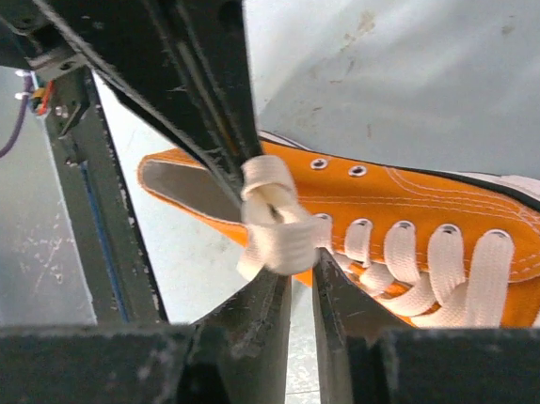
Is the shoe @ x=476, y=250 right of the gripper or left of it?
right
